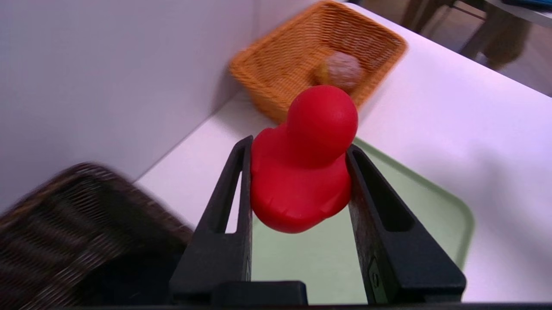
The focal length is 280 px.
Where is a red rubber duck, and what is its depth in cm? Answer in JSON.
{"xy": [299, 175], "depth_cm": 7.7}
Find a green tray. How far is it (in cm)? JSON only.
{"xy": [309, 256], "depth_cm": 36.4}
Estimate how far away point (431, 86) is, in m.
0.575
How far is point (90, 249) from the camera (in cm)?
33.0
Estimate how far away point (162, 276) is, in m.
0.315
